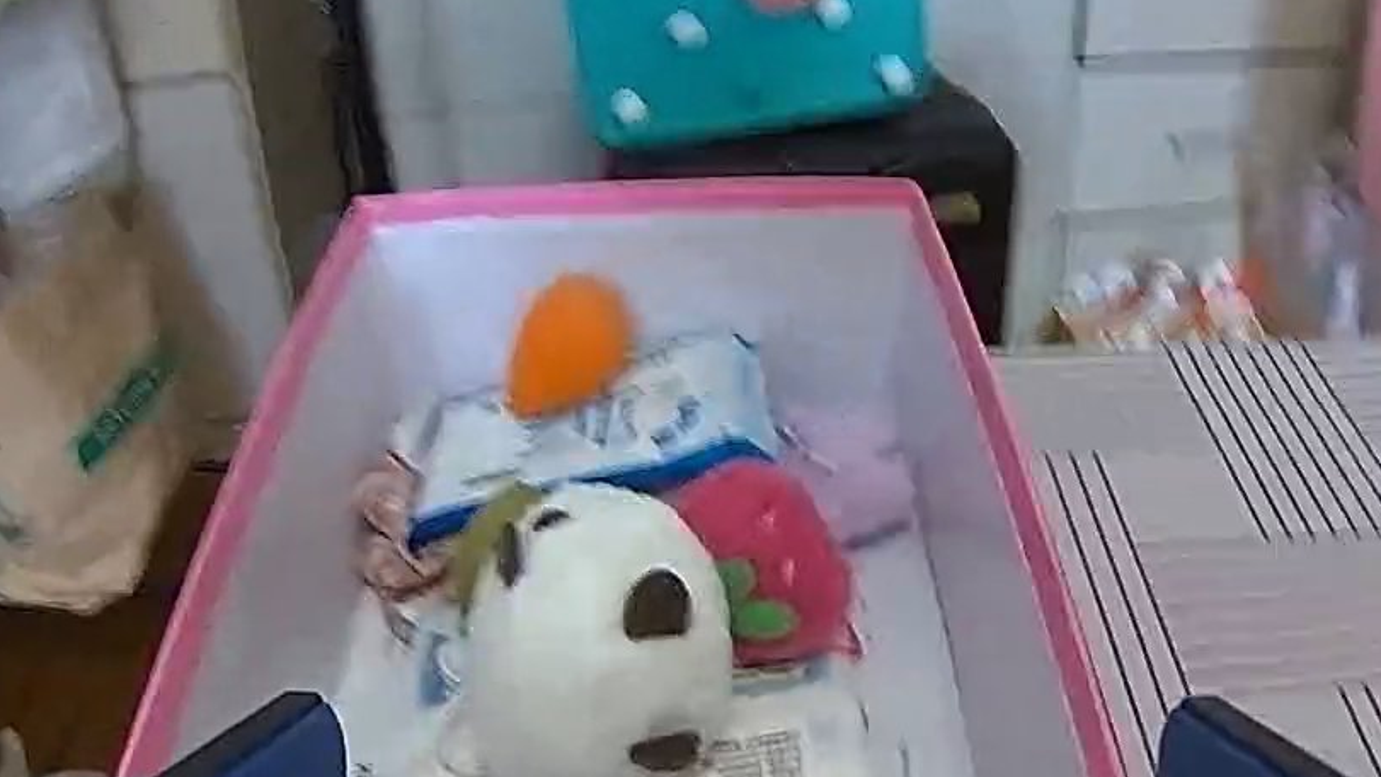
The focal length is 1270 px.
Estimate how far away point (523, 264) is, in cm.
46.1
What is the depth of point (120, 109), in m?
1.209
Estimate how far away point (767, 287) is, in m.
0.469
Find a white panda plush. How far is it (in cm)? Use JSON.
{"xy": [588, 655], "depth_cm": 30.0}
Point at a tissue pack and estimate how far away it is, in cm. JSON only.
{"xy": [630, 433], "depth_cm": 43.2}
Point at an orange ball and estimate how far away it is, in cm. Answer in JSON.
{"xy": [569, 339], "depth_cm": 44.8}
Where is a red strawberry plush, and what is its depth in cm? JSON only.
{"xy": [775, 544], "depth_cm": 36.6}
